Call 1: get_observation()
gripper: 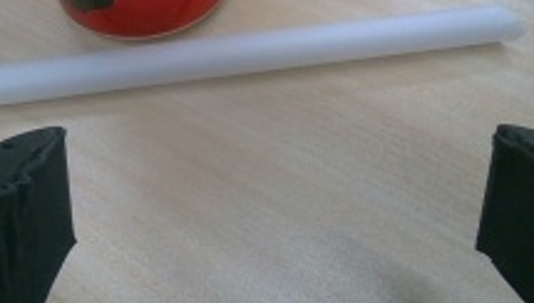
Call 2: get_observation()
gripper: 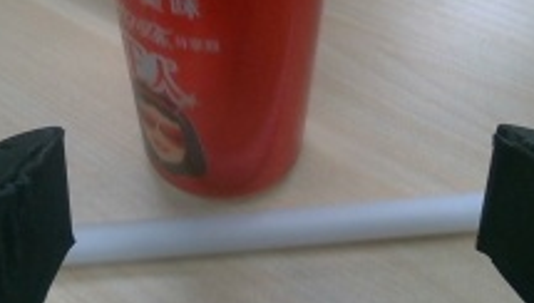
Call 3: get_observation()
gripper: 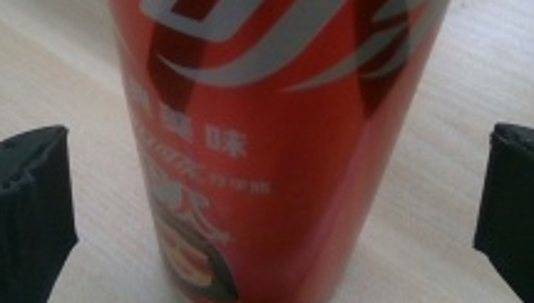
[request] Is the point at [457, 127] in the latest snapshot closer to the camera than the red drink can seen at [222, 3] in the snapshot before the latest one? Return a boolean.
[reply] False
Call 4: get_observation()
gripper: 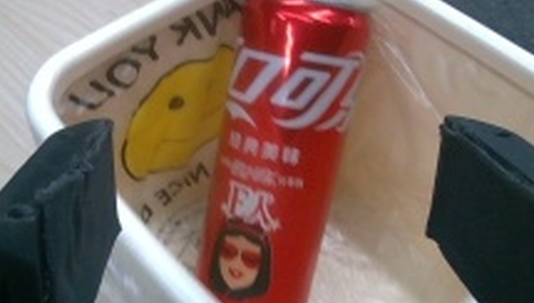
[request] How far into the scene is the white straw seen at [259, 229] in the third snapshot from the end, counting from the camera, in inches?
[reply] Around 6.7 inches
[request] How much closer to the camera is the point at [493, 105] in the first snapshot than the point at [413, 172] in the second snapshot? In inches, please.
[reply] 1.6 inches
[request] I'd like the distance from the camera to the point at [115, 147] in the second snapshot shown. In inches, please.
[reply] Around 7.6 inches
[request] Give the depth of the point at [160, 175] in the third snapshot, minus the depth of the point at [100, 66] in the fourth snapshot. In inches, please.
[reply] -3.9 inches
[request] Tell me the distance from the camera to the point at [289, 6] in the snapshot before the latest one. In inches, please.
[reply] Around 2.7 inches
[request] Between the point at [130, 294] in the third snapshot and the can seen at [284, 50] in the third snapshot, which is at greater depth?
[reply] The point at [130, 294] in the third snapshot
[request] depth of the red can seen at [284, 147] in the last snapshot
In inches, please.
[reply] Around 8.8 inches
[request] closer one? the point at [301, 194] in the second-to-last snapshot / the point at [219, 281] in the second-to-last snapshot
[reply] The point at [301, 194] in the second-to-last snapshot
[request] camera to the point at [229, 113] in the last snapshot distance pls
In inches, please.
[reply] Around 9.1 inches
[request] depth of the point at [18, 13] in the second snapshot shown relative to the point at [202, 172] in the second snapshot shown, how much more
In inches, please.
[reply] Around 2.7 inches
